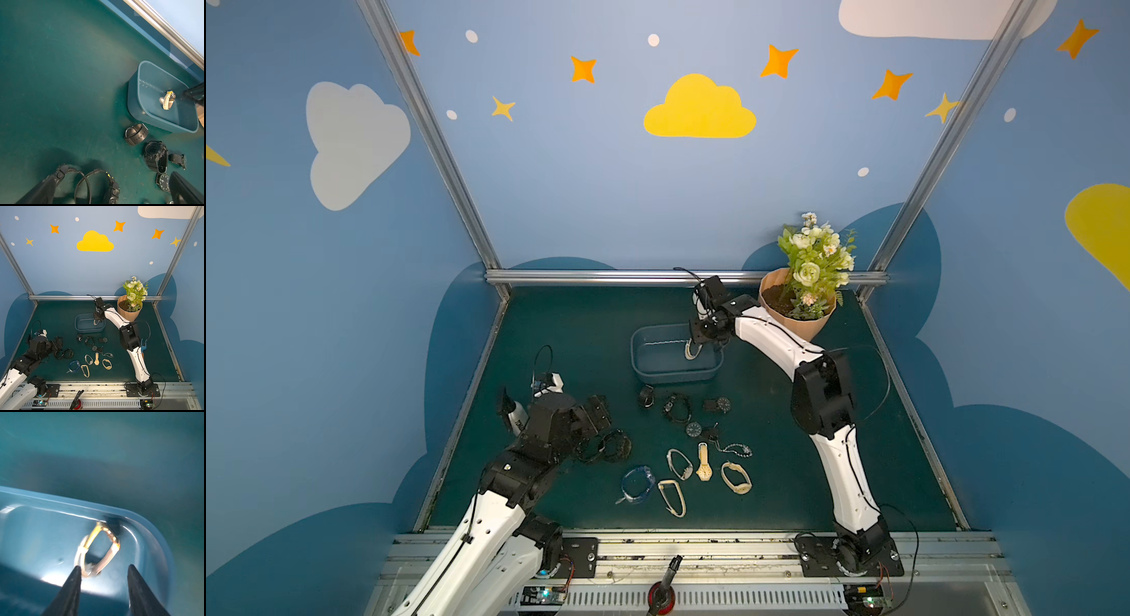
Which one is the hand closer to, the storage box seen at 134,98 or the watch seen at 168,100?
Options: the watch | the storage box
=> the storage box
